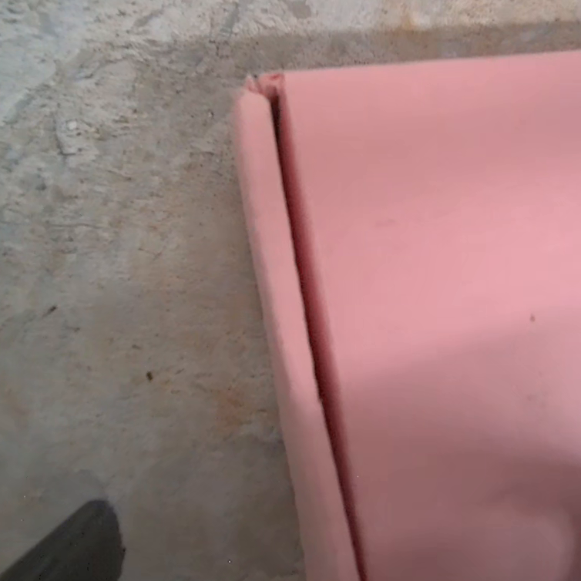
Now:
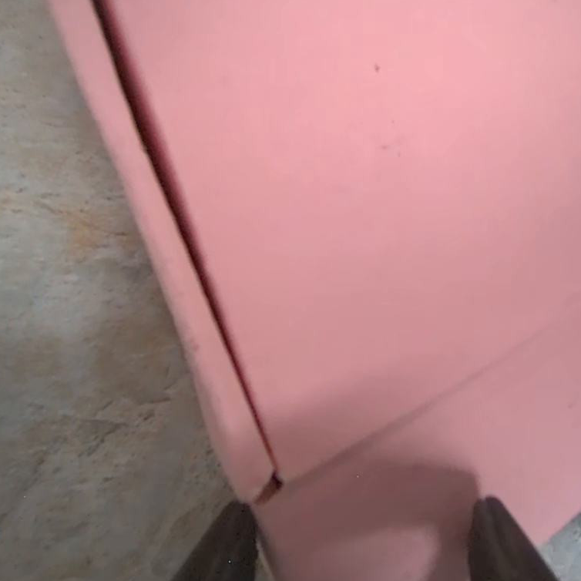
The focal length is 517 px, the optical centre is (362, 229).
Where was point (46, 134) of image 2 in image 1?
[202, 317]
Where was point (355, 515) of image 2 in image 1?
out of view
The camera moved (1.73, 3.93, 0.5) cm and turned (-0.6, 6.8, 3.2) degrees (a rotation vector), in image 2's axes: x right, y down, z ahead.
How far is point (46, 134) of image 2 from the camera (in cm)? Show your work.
Match in image 1: (202, 317)
Lens distortion: small, but non-square pixels can throw off triangulation
Depth ≈ 11.0 cm
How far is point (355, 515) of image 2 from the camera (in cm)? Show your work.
Match in image 1: out of view, so can't triangulate
Depth ≈ 8.7 cm
